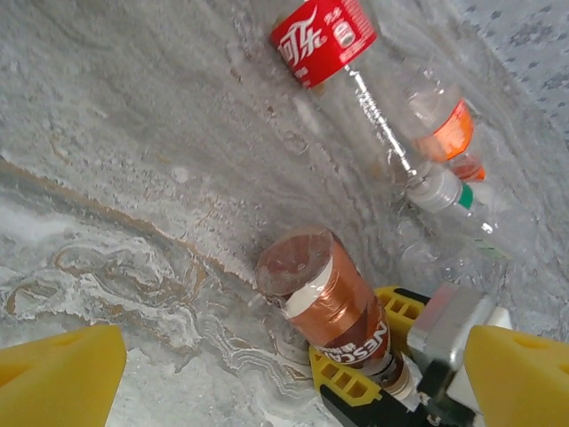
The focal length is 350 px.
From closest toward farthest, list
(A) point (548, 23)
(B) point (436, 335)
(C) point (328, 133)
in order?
1. (B) point (436, 335)
2. (C) point (328, 133)
3. (A) point (548, 23)

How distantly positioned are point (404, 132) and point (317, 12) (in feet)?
0.407

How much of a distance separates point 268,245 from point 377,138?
0.455 ft

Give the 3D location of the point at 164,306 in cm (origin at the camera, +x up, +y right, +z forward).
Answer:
(-5.3, -7.2, 20.1)

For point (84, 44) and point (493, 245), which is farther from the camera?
point (493, 245)

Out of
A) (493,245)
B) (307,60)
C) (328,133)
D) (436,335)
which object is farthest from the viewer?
(493,245)

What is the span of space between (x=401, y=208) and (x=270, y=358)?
0.184 m

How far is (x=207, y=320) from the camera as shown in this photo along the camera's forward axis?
0.215 m

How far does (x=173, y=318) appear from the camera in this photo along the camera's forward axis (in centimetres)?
20.3

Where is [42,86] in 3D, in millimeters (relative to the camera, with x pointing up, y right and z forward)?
(65, -125, 175)

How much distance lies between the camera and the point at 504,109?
48.1 centimetres

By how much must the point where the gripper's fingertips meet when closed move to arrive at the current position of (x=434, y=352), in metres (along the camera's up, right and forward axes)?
(-0.027, 0.064, 0.062)

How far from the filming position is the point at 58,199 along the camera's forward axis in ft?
0.575

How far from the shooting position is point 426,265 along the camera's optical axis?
1.142 feet

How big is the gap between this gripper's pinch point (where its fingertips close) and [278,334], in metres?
0.159

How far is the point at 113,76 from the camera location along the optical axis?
7.68 inches

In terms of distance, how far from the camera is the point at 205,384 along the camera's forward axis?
0.211 m

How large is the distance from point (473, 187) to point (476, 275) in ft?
0.431

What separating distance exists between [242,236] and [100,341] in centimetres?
15.2

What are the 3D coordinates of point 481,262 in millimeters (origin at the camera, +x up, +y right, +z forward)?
(-58, 229, 411)

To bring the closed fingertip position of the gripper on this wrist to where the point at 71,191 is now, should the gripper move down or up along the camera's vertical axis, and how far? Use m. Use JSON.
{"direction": "up", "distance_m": 0.047}

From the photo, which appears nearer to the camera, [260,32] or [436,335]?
[436,335]

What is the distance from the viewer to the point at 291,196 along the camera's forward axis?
0.259m

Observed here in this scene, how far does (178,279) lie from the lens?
0.207 meters

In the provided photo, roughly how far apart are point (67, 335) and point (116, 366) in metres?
0.015

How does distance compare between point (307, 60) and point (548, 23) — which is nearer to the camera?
point (307, 60)

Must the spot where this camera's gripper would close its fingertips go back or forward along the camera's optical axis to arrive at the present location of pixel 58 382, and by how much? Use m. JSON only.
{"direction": "back", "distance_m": 0.024}
